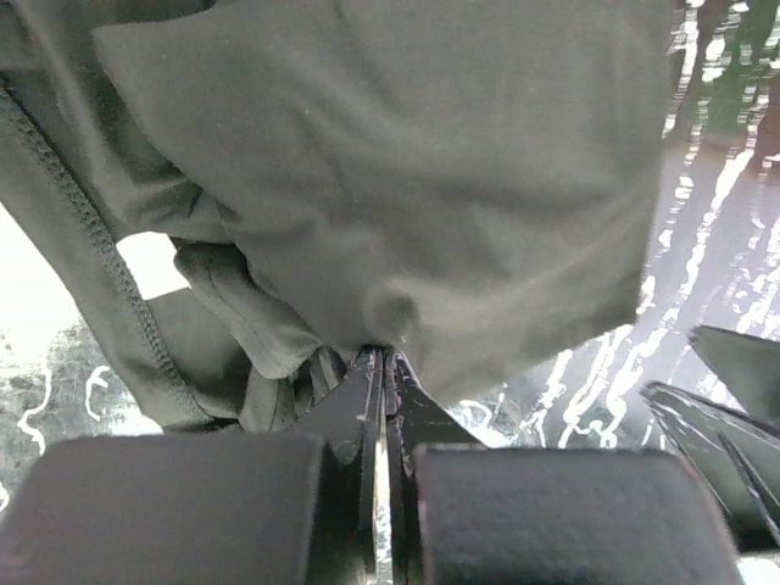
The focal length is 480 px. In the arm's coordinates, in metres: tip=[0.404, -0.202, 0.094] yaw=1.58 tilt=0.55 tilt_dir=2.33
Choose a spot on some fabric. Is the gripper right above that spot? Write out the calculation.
Fabric: pixel (423, 179)
Spot straight below the gripper: (319, 265)
Error right in the picture: about 0.027 m
Error up in the picture: about 0.045 m
Picture right, in the arm's axes = (cos(yaw), sin(yaw)) = (cos(1.58), sin(1.58)) = (-0.009, 1.000)
Picture up, in the arm's axes = (-sin(yaw), cos(yaw)) = (-1.000, -0.009)
Move = error right * picture right + error up * picture up = 0.027 * (-0.009, 1.000) + 0.045 * (-1.000, -0.009) = (-0.045, 0.027) m
New position = tip + move = (0.404, -0.202) + (-0.045, 0.027) = (0.359, -0.175) m
Length of the move = sqrt((-0.045)^2 + 0.027^2) = 0.052 m
Lined up (within 0.02 m)? 0.052 >= 0.02, so no
